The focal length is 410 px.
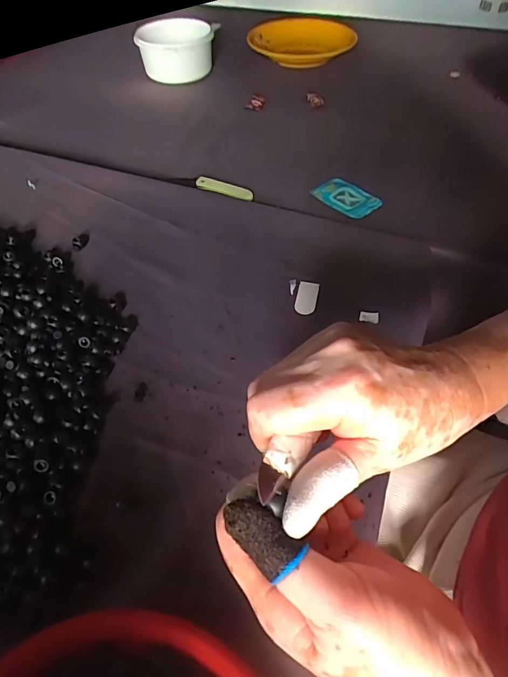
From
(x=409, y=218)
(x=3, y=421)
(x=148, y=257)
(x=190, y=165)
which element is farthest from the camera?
(x=409, y=218)

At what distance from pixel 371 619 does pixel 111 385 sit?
321 mm

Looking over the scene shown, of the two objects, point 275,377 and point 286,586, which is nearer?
point 286,586

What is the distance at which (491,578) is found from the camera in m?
0.27

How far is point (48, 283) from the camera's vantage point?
0.48m

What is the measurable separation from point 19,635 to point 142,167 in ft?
2.10

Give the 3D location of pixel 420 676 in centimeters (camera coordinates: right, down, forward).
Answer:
(5.9, 12.0, 14.7)

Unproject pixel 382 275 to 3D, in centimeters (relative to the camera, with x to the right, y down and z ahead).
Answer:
(17.4, -8.5, 56.0)

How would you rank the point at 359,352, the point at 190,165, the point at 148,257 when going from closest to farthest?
the point at 359,352
the point at 148,257
the point at 190,165

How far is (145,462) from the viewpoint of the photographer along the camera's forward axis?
1.190 ft

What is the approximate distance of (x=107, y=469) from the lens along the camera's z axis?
1.171 feet

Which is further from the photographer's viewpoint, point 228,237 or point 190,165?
point 190,165

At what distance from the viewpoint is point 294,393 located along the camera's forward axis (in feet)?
0.61

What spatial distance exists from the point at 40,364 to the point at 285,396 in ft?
0.98

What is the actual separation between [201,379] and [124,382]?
0.08 m

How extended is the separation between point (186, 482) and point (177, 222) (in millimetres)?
350

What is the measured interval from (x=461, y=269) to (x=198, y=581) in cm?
47.6

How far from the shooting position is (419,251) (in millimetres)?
541

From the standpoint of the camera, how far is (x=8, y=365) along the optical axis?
39.2cm

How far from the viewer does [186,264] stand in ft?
1.68

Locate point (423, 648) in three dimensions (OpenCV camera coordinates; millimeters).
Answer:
(61, 112, 150)

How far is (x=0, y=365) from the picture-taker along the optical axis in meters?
0.40

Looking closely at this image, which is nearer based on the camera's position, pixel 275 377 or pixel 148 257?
pixel 275 377
